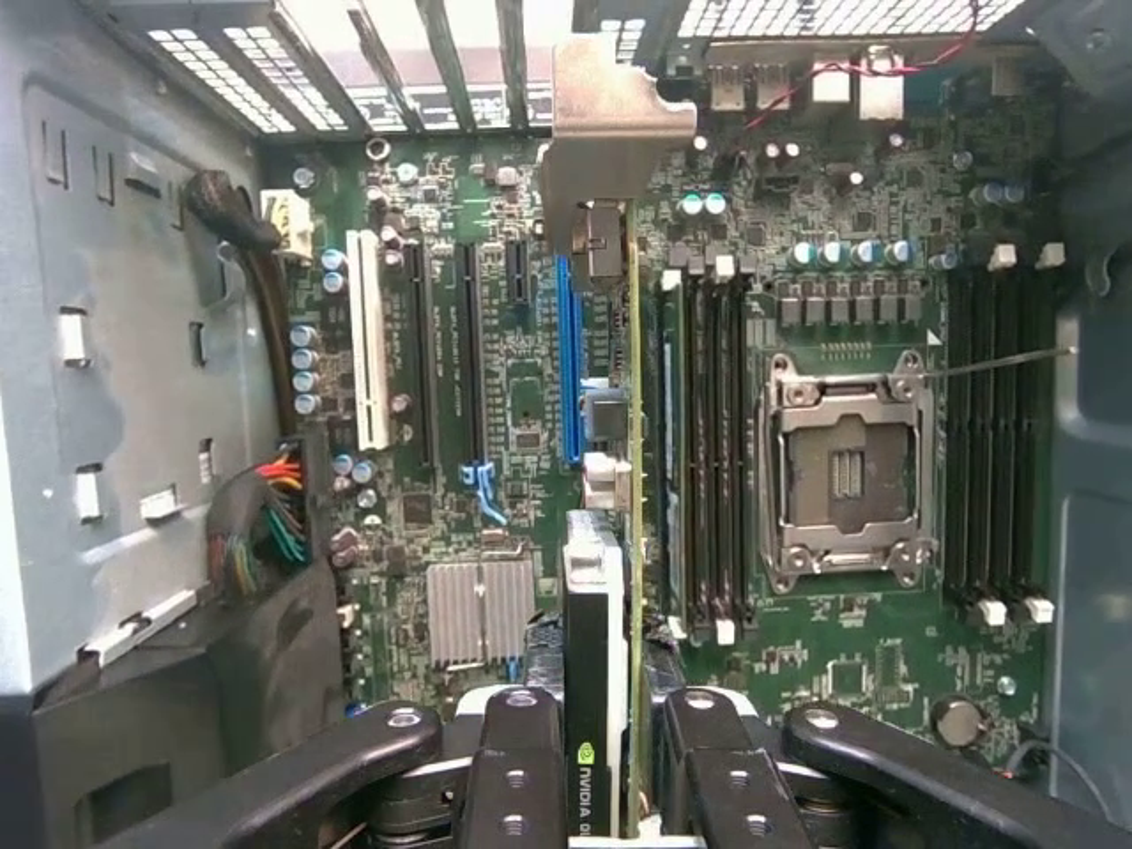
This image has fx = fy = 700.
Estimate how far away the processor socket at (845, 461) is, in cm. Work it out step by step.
Physical size ≈ 8.4 cm
Endpoints: (845, 376), (847, 572)
Apparent size = √((847 − 845)² + (572 − 376)²) = 196 px
Distance = focal length × physical size ÷ apparent size = 700 × 8.4 ÷ 196 = 30.0 cm
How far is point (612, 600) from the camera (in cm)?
12.6
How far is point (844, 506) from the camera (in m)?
0.296
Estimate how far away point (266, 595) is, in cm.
22.1
